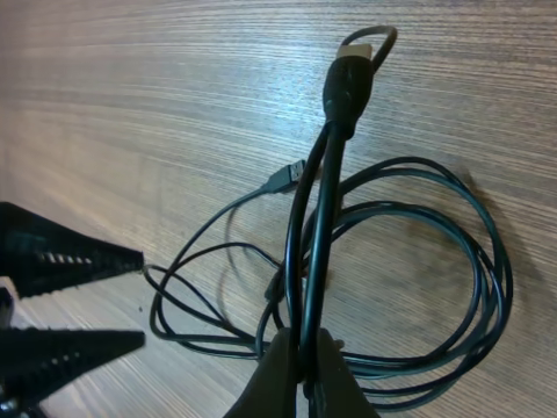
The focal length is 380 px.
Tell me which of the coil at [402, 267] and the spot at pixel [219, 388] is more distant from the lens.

The spot at pixel [219, 388] is further.

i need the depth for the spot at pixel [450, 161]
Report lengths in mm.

Roughly 210 millimetres from the viewpoint.

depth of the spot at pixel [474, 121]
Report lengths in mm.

About 200 millimetres.

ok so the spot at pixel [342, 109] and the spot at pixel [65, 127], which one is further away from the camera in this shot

Looks like the spot at pixel [65, 127].

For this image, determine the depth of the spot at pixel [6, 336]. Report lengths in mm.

Maybe 168 millimetres.

